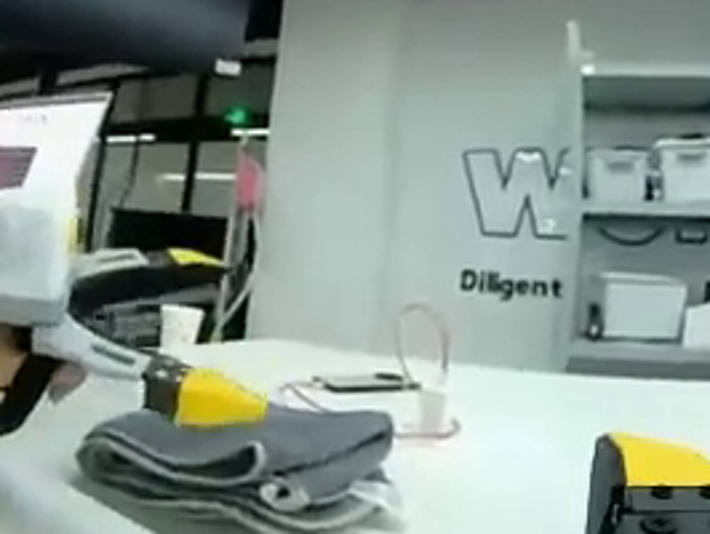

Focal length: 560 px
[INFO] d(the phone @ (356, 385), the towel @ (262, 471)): 0.5 m
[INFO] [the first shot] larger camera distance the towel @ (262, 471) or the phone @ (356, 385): the phone
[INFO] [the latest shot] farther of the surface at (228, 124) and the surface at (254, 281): the surface at (228, 124)
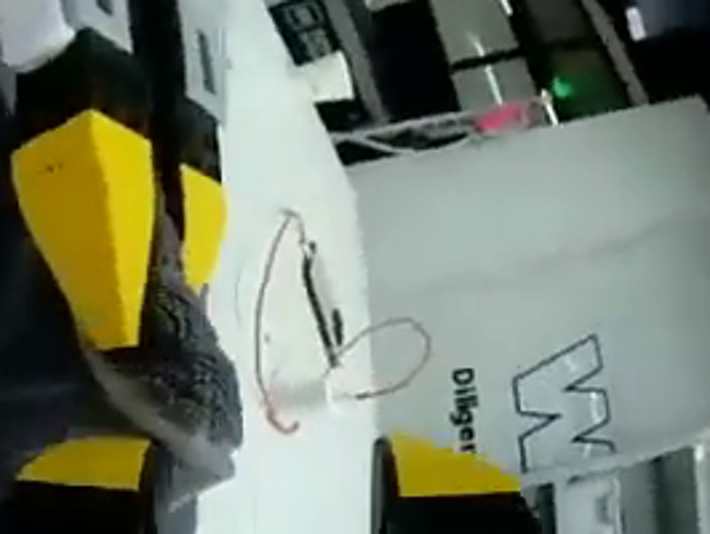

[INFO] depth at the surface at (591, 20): 3.6 m
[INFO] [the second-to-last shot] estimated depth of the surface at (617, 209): 2.1 m
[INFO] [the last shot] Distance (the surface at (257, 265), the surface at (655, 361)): 2.5 m
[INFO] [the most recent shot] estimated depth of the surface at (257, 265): 0.5 m
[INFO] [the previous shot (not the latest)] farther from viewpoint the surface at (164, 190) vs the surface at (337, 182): the surface at (164, 190)
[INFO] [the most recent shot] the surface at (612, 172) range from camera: 2.7 m
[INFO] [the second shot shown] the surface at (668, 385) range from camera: 2.4 m
